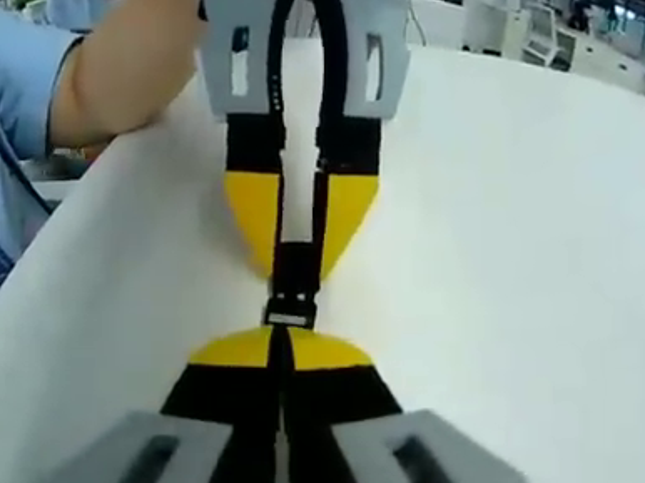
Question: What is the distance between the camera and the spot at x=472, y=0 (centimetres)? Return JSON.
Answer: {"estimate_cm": 309.6}

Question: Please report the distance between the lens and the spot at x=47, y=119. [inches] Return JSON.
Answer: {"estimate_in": 8.2}

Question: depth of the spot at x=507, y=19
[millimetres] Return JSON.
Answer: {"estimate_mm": 2533}

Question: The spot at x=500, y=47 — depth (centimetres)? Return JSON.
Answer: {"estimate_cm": 298.9}

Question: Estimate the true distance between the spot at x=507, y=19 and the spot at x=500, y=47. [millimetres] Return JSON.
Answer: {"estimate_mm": 474}

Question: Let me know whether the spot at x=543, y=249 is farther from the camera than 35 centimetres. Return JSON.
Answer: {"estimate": false}

